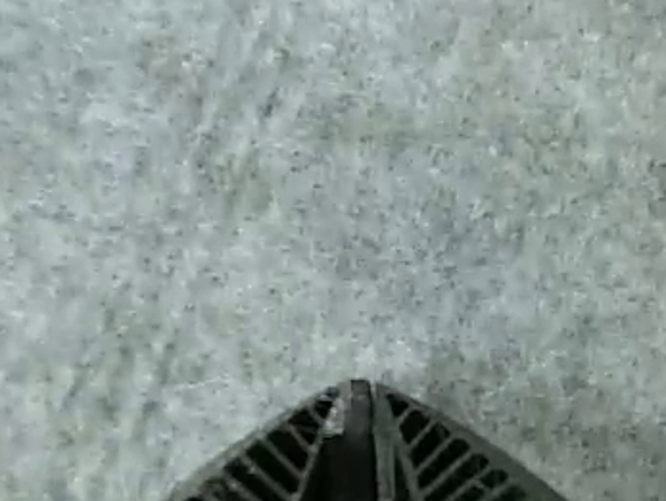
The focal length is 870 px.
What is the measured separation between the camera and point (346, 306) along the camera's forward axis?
0.12 metres

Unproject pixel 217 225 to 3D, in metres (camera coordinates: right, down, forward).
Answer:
(-0.016, -0.003, 0.123)

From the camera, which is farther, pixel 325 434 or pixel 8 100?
pixel 8 100

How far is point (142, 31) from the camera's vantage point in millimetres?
128

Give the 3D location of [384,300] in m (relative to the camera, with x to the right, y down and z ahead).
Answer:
(0.007, 0.007, 0.118)

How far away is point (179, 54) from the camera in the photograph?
0.417 feet

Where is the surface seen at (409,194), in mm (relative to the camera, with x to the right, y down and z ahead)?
(11, -8, 119)

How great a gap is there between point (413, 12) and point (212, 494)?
7.0cm

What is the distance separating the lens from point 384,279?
11.8 cm

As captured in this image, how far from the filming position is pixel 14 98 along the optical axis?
130mm

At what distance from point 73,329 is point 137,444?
0.72 inches

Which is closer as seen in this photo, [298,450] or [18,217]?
[298,450]

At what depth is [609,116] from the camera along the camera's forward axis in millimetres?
116

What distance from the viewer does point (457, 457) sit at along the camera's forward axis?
10.1 cm

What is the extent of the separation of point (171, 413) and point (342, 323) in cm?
2.6

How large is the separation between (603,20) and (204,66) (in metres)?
0.06

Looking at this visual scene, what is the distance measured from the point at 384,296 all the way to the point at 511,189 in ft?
0.07

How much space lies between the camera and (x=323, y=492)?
0.10 metres

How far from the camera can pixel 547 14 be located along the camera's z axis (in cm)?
11.9

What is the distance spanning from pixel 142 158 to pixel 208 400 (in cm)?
3.5

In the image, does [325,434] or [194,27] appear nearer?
[325,434]
